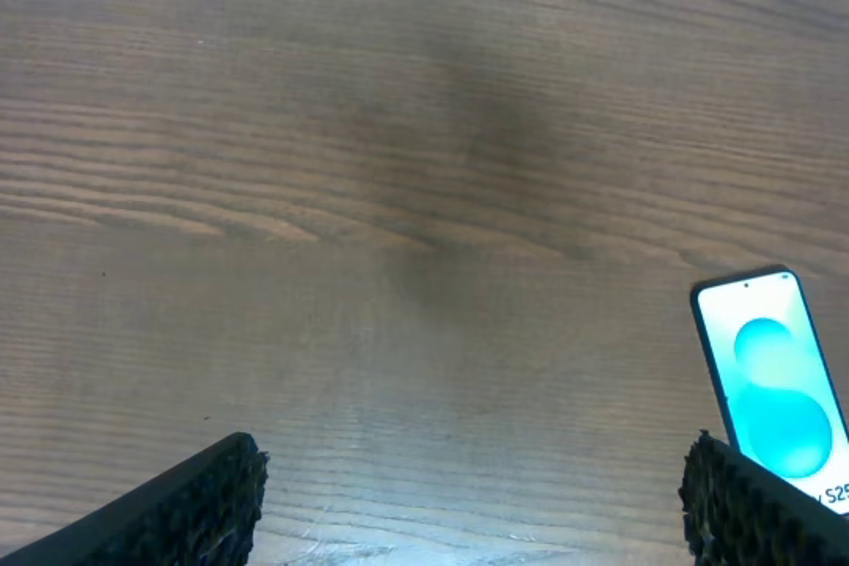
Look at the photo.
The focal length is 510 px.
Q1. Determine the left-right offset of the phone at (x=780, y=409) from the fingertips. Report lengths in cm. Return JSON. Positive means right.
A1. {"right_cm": 19.1}

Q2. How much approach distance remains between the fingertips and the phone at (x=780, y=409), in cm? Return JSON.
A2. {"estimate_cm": 18.3}

